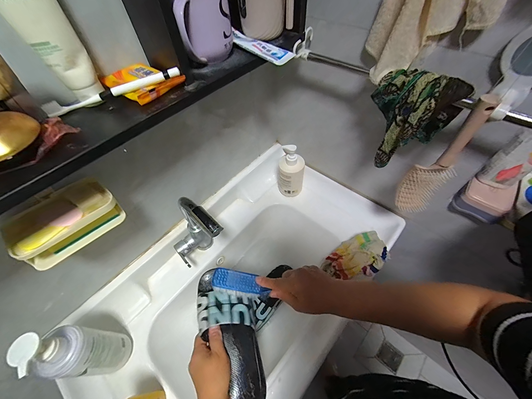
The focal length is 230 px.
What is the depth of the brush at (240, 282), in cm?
43.5
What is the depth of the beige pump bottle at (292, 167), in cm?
69.4
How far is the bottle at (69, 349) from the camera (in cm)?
42.2
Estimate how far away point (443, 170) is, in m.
0.387
